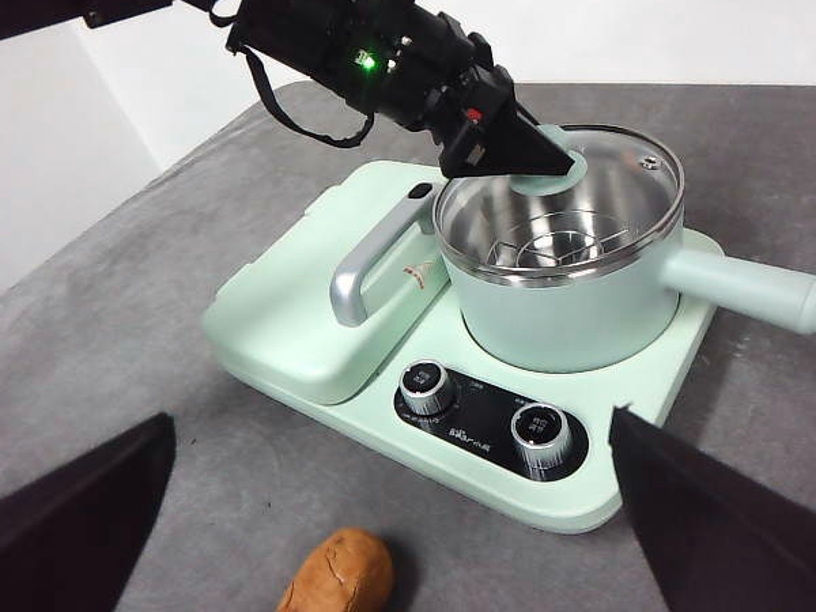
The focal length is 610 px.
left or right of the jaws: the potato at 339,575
Left, I think.
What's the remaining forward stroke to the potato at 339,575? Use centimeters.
It's 16.6 centimeters.
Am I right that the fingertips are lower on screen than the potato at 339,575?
Nope.
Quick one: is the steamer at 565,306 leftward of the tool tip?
Nope.
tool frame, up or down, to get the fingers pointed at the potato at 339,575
It's down in the gripper's frame.
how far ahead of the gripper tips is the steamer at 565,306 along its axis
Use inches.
9.1 inches forward.
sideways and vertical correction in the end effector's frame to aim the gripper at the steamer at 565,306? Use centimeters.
Move 10.2 centimeters right and 7.2 centimeters down.
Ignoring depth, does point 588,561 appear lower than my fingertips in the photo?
Yep.
